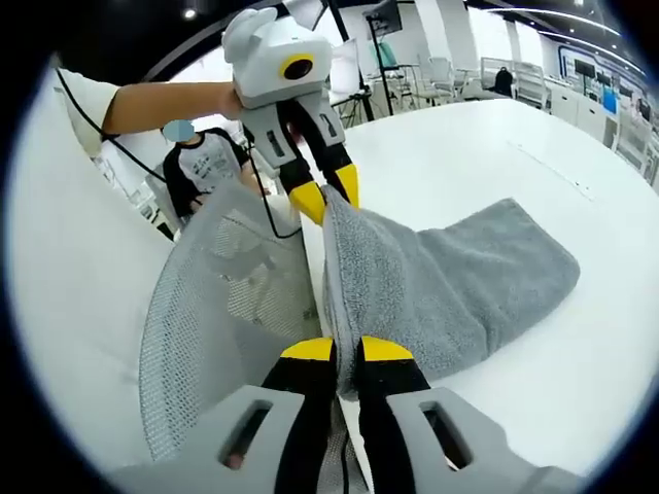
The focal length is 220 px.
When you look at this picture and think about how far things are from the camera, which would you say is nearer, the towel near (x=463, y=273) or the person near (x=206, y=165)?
towel
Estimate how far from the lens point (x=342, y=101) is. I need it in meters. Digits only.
0.748
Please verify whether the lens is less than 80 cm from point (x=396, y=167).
Yes
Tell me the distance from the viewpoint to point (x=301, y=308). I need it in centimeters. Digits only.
28.7
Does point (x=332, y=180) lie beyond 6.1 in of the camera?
Yes
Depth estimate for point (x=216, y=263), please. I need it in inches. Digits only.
9.6
